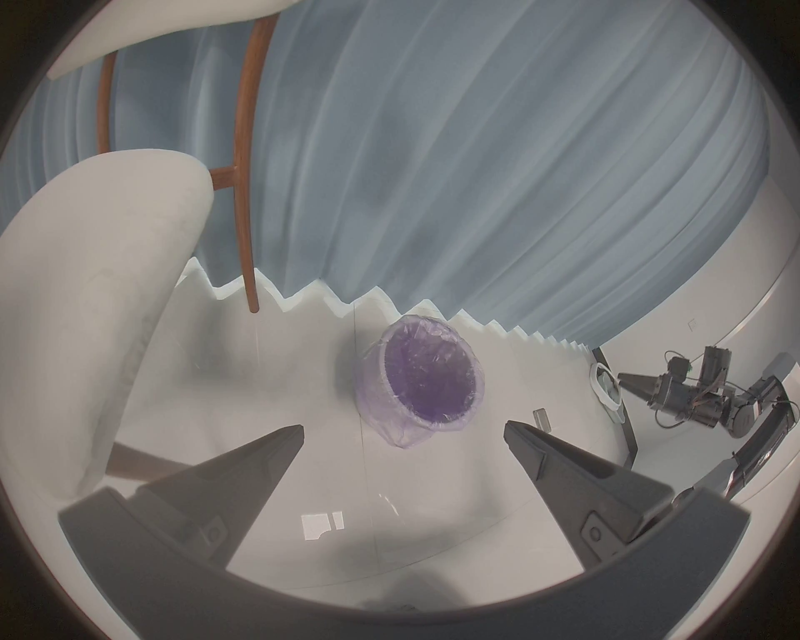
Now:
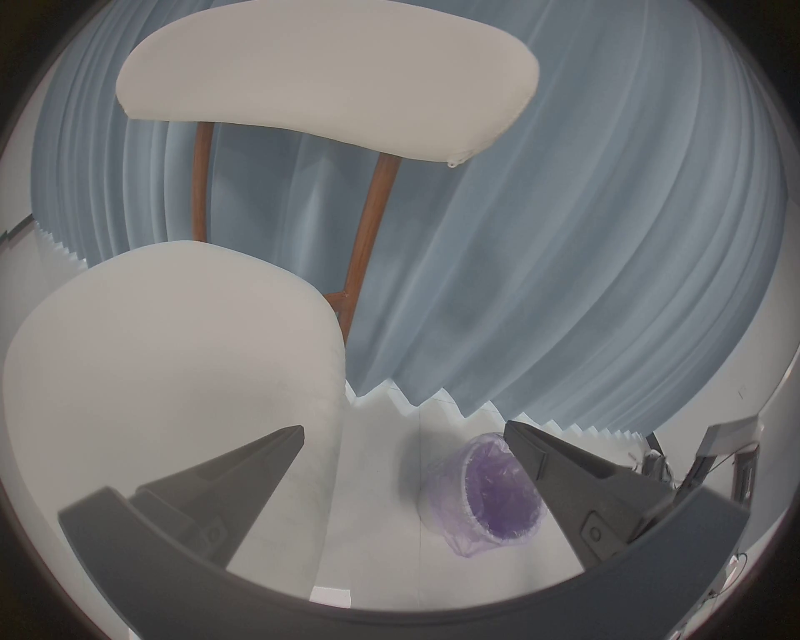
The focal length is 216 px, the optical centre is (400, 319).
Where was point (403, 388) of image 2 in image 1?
[333, 286]
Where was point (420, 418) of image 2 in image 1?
[355, 318]
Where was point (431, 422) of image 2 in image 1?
[367, 321]
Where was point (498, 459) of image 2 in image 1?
[427, 344]
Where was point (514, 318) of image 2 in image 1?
[441, 199]
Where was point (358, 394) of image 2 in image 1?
[284, 294]
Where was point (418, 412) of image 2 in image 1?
[353, 312]
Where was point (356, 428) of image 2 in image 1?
[286, 331]
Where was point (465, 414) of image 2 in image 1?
[402, 311]
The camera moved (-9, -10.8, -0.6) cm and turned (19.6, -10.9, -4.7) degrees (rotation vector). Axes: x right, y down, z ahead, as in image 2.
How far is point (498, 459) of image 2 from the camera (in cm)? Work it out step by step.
Same point in image 1: (427, 344)
Lens distortion: too large to triangulate
Depth ≈ 41.8 cm
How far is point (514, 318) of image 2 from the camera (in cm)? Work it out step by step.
Same point in image 1: (441, 199)
Lens distortion: too large to triangulate
Depth ≈ 54.8 cm
